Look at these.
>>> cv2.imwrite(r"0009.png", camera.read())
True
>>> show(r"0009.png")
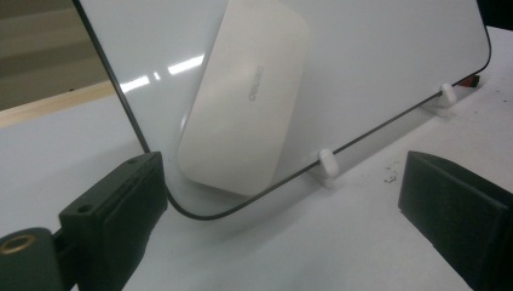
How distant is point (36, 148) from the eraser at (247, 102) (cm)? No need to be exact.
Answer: ~25 cm.
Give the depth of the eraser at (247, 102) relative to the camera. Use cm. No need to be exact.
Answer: ~17 cm.
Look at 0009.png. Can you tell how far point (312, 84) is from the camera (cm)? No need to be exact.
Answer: ~21 cm.
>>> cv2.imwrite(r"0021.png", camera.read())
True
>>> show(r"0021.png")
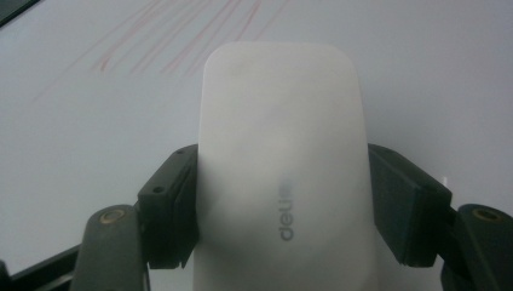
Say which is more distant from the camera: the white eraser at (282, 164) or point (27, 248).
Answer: Point (27, 248).
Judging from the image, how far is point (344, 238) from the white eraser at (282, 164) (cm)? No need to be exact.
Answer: ~3 cm.
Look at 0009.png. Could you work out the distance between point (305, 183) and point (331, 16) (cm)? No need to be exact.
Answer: ~14 cm.
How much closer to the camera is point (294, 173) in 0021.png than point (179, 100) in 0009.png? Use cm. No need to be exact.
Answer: 8 cm.
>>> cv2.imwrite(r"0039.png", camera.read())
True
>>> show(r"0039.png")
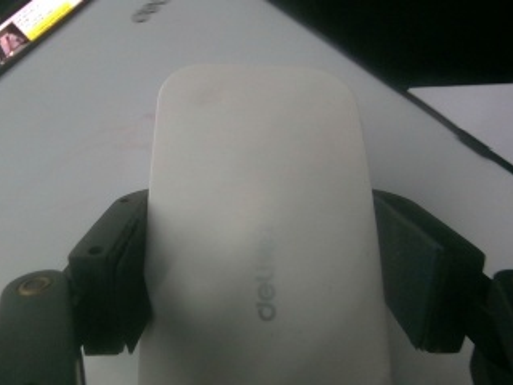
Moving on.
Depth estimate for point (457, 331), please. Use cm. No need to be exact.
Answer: ~7 cm.
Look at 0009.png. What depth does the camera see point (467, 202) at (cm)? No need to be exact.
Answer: ~7 cm.
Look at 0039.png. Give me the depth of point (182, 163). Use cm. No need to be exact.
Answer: ~9 cm.
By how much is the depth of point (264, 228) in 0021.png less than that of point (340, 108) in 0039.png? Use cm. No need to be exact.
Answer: 2 cm.
